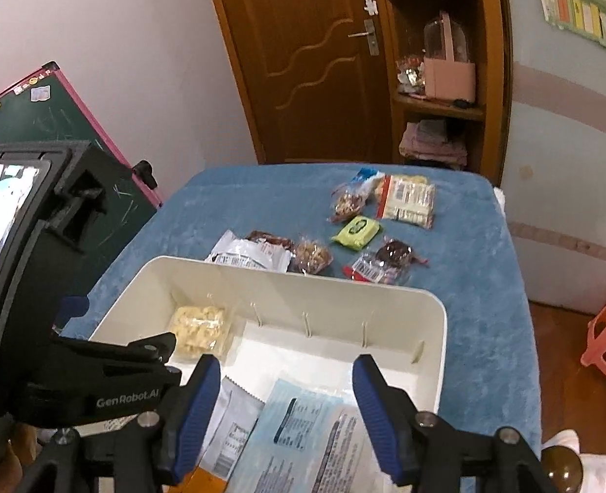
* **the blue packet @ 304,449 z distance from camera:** 18.8cm.
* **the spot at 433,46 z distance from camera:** 76.5cm.
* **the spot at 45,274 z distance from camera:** 7.0cm.
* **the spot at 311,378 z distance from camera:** 26.8cm.
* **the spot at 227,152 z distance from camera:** 159.2cm.
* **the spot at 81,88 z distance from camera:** 73.4cm.
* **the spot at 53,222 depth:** 7.1cm.
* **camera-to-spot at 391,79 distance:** 124.3cm.
